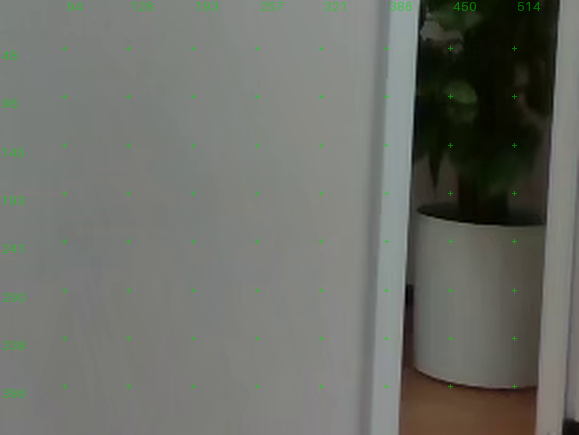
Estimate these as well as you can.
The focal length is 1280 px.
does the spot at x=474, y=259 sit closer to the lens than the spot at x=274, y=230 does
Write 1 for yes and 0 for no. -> 0
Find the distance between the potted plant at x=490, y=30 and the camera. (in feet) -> The camera sees the potted plant at x=490, y=30 at a depth of 8.6 feet.
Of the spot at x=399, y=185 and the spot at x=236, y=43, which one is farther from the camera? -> Of the pair the spot at x=236, y=43 and the spot at x=399, y=185, the one farther out is the spot at x=399, y=185.
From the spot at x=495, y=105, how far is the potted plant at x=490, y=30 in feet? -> Between the spot at x=495, y=105 and the potted plant at x=490, y=30, the distance is 0.5 feet.
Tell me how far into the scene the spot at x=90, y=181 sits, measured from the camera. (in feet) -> The camera sees the spot at x=90, y=181 at a depth of 2.4 feet.
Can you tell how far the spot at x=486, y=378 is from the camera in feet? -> The spot at x=486, y=378 appears at a camera distance of 9.2 feet.
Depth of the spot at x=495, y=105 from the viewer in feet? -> From the viewpoint of this photo, the spot at x=495, y=105 is 8.8 feet away.
